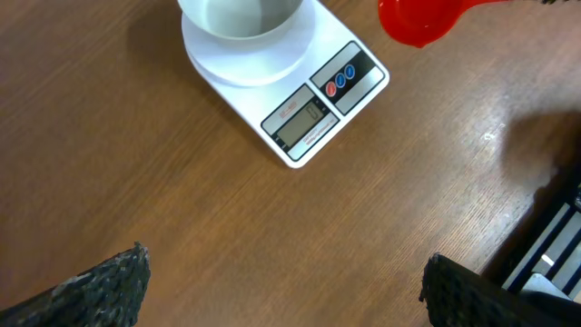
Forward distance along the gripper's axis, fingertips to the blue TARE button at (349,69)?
~263 mm
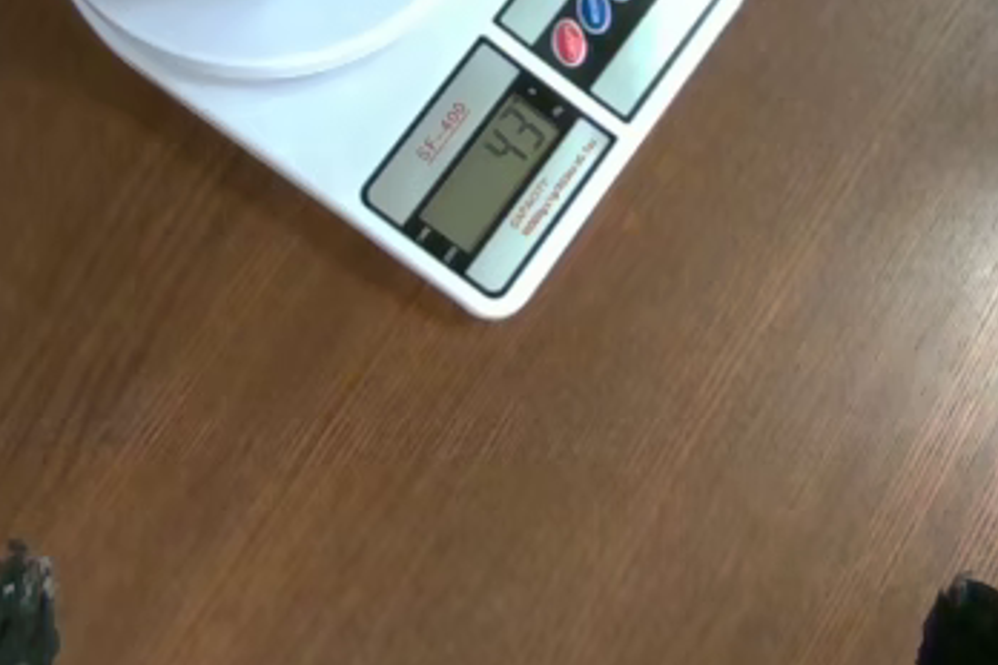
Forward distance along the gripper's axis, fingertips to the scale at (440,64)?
~230 mm
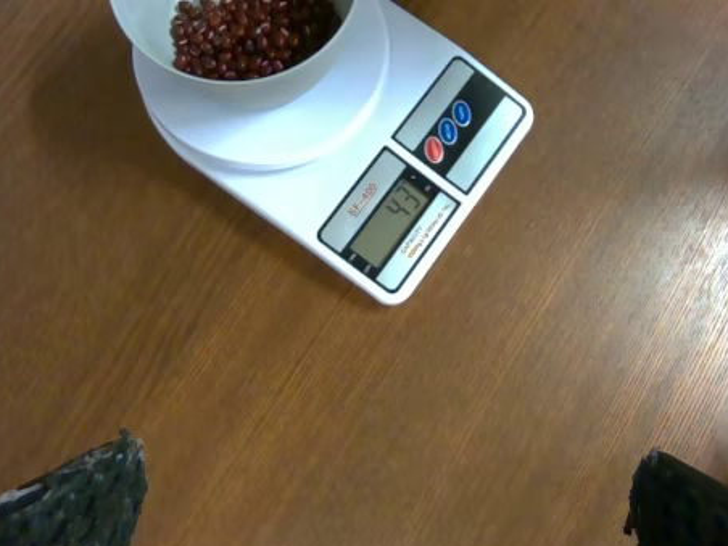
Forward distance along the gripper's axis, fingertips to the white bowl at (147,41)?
~209 mm
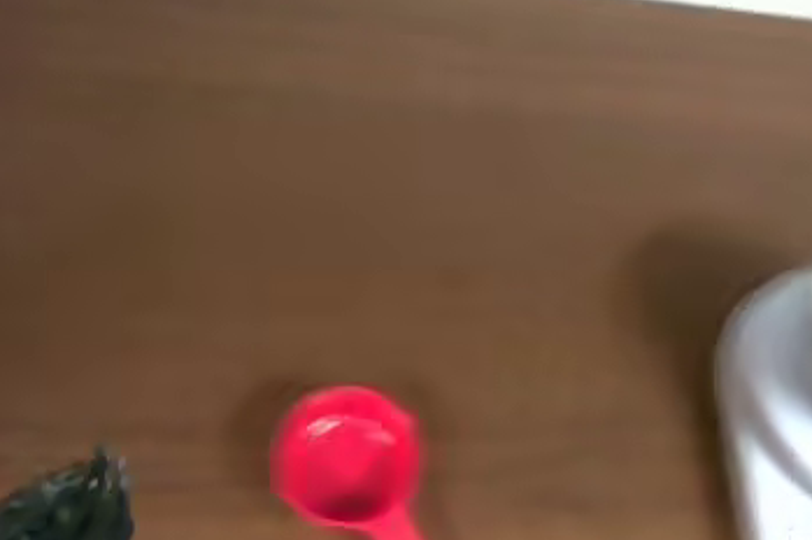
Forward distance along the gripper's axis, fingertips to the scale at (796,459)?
~198 mm
